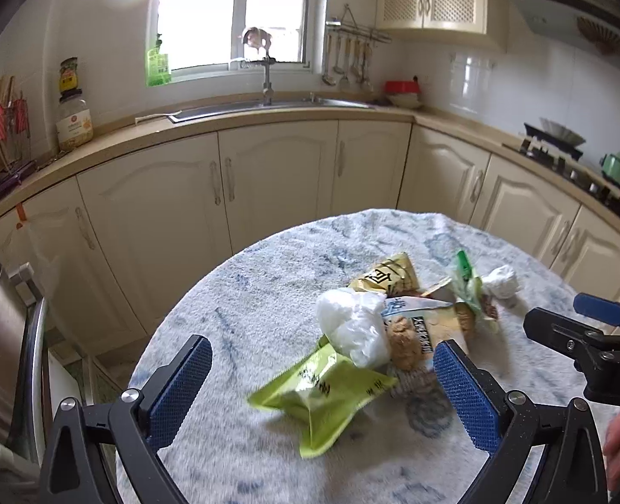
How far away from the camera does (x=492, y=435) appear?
5.2 cm

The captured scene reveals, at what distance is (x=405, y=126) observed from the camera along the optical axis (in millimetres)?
1066

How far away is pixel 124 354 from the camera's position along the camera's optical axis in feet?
2.785

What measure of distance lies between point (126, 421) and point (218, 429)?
4.40 inches

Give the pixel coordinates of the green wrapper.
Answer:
(325, 392)

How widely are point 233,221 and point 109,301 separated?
52.6 centimetres

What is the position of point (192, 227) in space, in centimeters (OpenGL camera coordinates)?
(-37.6, 8.2, -81.2)

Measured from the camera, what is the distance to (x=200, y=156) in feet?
2.300

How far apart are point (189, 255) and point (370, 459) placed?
0.862 m

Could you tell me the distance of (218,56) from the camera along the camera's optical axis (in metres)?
1.032

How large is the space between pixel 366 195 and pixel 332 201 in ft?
0.610

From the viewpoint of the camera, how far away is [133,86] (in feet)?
2.618

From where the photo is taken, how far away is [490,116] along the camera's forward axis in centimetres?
114.5

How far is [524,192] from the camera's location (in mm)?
753

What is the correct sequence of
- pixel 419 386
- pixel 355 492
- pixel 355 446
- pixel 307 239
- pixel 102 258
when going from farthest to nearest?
pixel 102 258, pixel 307 239, pixel 419 386, pixel 355 446, pixel 355 492

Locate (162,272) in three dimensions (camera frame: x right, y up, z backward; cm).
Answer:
(-50.0, -6.3, -82.1)

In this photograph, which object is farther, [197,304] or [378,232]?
[378,232]

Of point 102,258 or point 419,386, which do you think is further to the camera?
point 102,258
